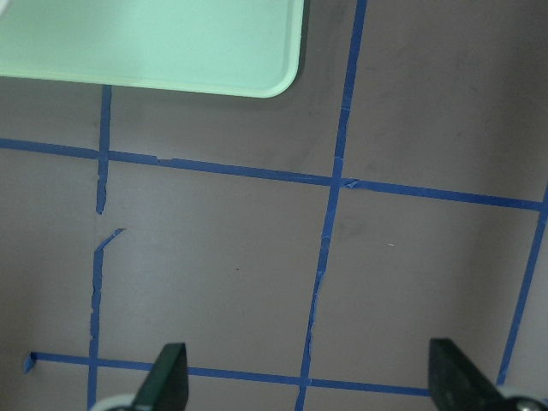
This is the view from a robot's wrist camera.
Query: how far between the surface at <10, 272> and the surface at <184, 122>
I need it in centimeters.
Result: roughly 25.1 cm
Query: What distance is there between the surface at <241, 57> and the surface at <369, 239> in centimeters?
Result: roughly 23.2 cm
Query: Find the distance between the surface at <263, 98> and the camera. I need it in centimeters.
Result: roughly 40.2 cm
